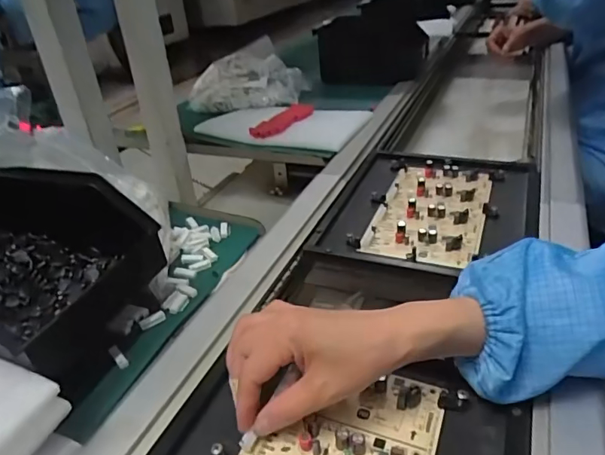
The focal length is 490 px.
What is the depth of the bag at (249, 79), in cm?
102.6
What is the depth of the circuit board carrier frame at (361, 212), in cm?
61.0
